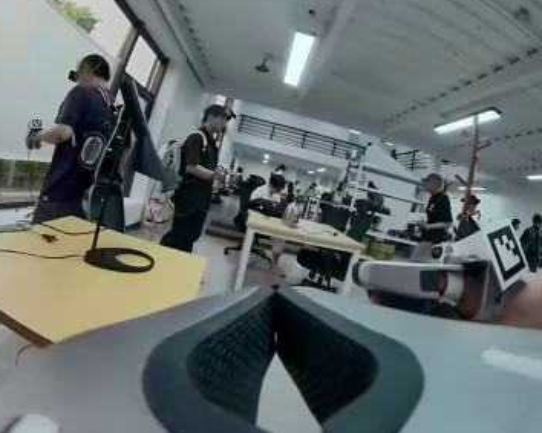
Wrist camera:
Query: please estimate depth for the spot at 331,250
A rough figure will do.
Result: Approximately 7 feet
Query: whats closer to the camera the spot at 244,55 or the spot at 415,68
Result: The spot at 415,68
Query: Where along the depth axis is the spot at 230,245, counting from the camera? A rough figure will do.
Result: Approximately 12 feet
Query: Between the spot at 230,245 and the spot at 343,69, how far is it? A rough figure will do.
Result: Approximately 10 feet
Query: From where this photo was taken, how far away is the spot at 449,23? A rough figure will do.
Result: Approximately 4 feet
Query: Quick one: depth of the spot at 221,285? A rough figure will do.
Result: Approximately 8 feet
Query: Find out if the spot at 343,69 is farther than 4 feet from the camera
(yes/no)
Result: Yes
